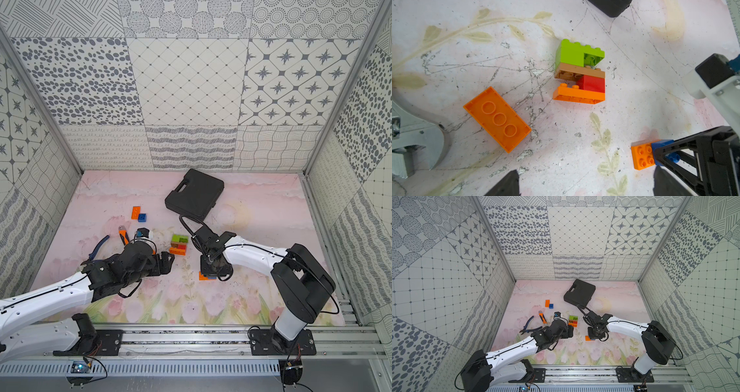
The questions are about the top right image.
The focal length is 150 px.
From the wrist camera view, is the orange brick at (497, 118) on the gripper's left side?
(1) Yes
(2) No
(1) Yes
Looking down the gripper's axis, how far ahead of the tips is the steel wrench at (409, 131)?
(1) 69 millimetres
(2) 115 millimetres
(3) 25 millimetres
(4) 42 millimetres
(4) 42 millimetres
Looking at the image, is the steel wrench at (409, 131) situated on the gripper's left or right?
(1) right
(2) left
(2) left
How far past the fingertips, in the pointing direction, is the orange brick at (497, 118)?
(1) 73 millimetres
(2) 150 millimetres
(1) 73 millimetres
